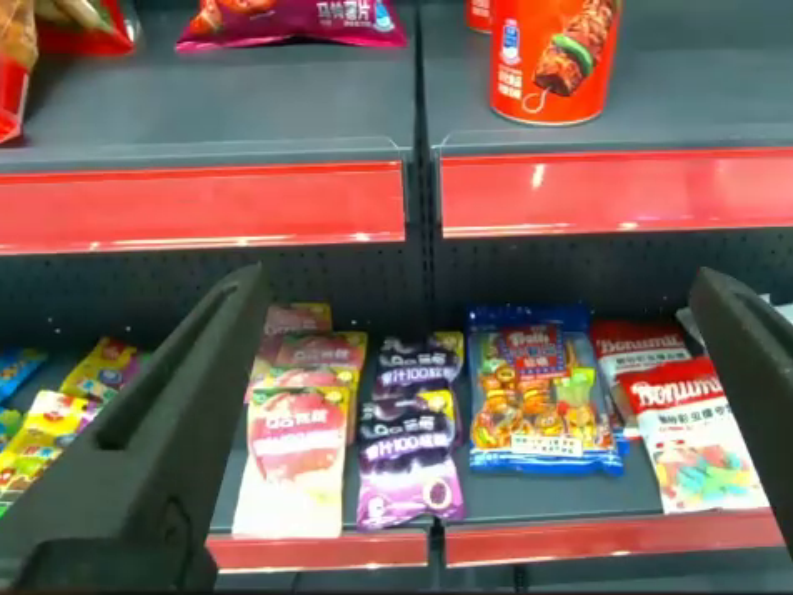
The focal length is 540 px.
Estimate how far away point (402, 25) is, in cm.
41.2
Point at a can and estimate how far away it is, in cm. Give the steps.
Location: (552, 35)
Edges: (492, 62), (612, 62)
Size in pixels = 612 - 492 = 120 px
Physical size ≈ 6.3 cm
Distance from the camera = focal length * physical size / size in pixels = 540 * 6.3 / 120 = 28.4 cm
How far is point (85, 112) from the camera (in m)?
0.33
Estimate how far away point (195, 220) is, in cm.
27.9
